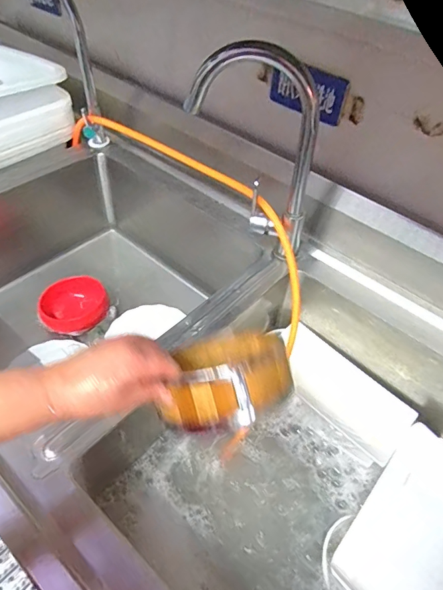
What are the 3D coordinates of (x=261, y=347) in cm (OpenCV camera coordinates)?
(4.6, 5.9, 47.7)

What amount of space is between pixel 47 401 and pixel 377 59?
25.56 inches

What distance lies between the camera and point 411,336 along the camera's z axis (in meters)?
0.720

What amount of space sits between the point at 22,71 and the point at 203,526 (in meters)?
1.136

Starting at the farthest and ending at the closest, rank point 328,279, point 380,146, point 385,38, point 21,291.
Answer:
1. point 21,291
2. point 328,279
3. point 380,146
4. point 385,38

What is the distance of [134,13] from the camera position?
100.6cm

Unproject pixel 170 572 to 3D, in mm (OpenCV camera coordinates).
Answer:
(-74, 400, 610)

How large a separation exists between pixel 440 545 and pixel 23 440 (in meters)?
0.638

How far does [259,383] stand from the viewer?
1.451 ft

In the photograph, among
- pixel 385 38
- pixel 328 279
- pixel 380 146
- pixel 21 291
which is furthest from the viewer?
pixel 21 291

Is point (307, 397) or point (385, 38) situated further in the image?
point (307, 397)

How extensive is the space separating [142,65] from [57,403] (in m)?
0.998

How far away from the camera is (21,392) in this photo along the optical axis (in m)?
0.365

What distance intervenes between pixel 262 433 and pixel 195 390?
39.1cm

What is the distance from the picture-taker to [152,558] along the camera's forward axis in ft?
2.036

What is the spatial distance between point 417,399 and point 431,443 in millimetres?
77

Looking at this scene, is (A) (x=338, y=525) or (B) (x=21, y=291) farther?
(B) (x=21, y=291)

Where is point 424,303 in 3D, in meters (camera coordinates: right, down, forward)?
(0.354, 0.015, 0.739)

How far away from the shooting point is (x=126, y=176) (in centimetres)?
106.4

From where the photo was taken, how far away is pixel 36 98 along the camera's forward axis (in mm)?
935

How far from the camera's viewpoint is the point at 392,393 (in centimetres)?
80.0

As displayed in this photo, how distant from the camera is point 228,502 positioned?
681 mm

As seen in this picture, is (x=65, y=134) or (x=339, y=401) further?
(x=65, y=134)
